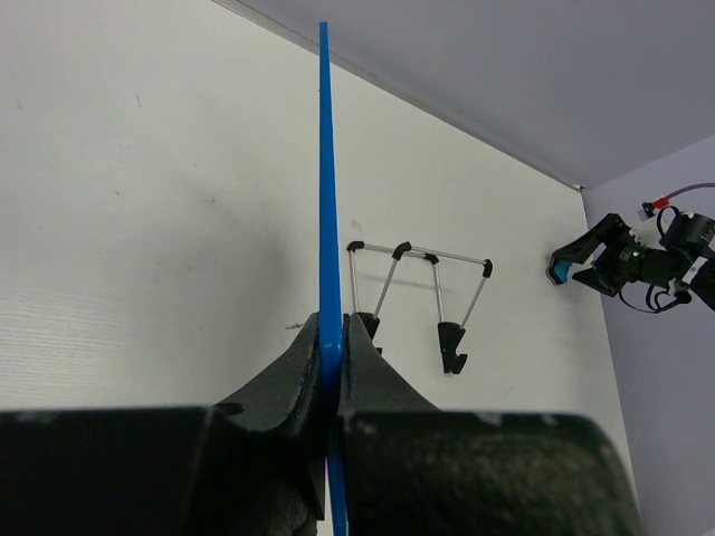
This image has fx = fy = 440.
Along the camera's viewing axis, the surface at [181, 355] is 42.4 centimeters out.
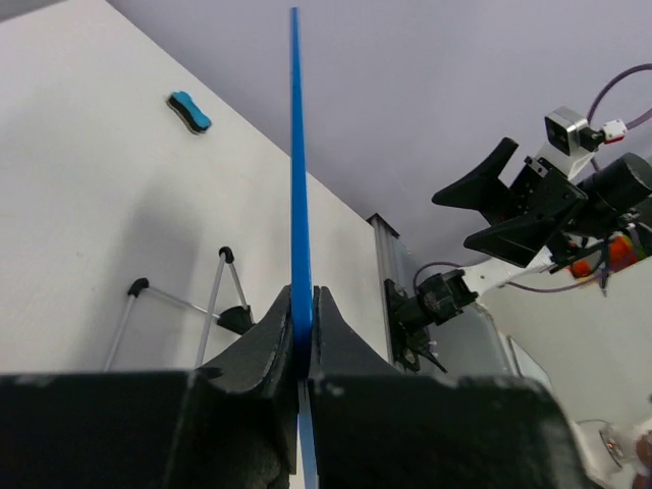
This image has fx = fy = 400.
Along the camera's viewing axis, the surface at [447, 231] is 102.8 centimeters out.
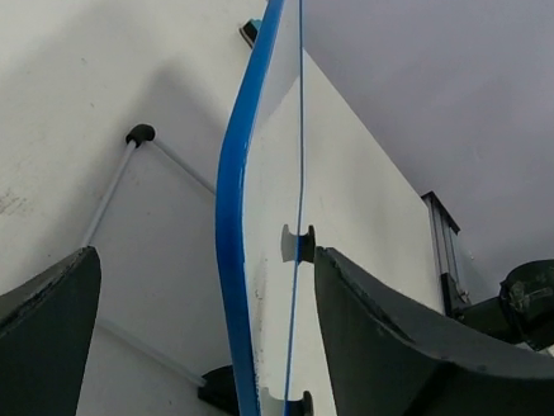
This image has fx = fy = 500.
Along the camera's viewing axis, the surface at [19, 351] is 8.7 centimeters out.
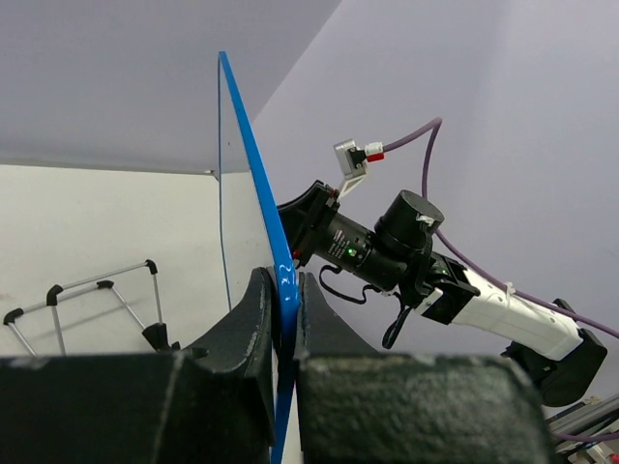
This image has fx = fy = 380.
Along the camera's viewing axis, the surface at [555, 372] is 49.8 centimeters out.
